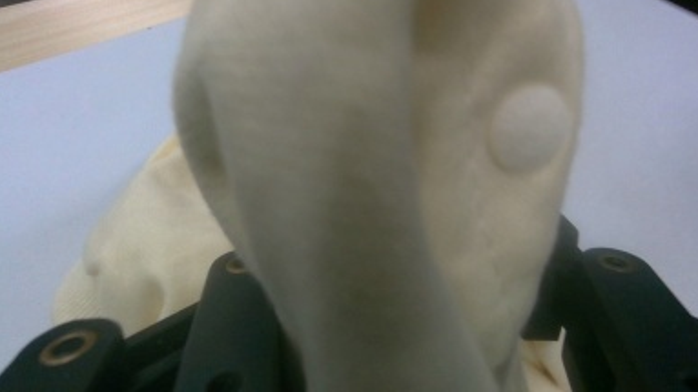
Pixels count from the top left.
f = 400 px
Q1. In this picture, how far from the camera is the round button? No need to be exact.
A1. 0.06 metres

